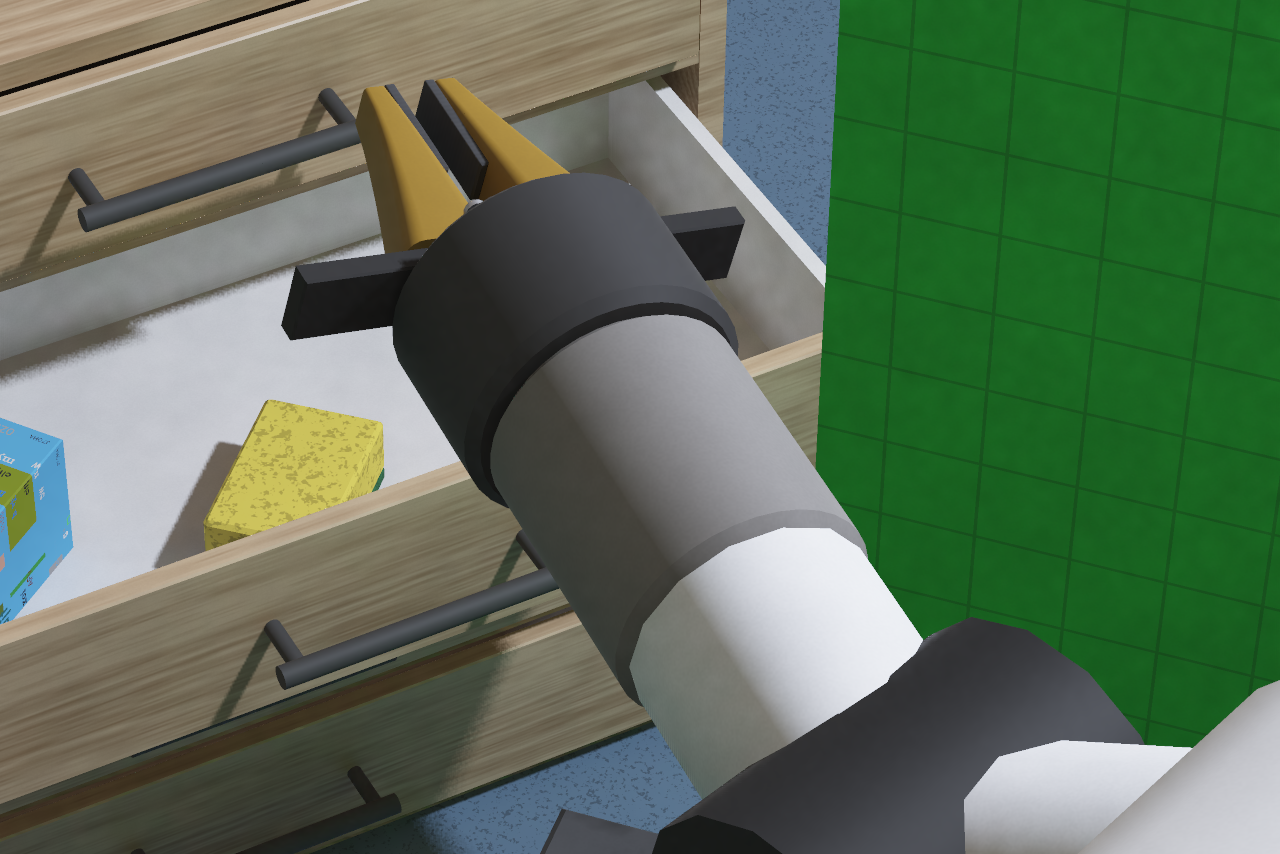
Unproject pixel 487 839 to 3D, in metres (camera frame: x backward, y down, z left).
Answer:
(-2.472, 0.219, 0.081)

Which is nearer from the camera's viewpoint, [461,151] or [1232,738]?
[1232,738]

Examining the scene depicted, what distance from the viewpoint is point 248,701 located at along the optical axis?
2.05 metres

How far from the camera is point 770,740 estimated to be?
2.970ft

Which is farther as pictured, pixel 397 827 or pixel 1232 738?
pixel 397 827

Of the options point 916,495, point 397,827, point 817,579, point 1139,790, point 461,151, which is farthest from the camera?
point 397,827

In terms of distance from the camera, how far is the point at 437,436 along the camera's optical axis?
7.160 ft

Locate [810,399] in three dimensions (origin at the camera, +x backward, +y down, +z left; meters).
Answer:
(-2.108, -0.012, -0.077)

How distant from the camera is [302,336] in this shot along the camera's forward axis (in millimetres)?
997

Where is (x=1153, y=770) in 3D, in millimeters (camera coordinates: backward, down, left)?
(-869, 64, -96)

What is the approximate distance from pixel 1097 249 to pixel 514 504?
1.810 ft

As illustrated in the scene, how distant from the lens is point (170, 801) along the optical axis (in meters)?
2.36

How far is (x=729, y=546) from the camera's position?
0.93 metres

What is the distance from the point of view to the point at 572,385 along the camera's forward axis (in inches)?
37.85

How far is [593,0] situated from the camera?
7.095 feet

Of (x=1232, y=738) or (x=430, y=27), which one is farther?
(x=430, y=27)

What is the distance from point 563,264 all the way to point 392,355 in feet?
4.11

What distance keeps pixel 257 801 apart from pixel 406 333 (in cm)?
142.3

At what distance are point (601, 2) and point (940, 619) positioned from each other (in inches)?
24.14

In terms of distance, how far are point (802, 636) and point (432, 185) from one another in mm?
161

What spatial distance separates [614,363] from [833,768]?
11.9 cm

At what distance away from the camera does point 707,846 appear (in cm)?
88.5

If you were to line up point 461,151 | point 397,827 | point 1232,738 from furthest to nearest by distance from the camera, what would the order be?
point 397,827 > point 461,151 > point 1232,738
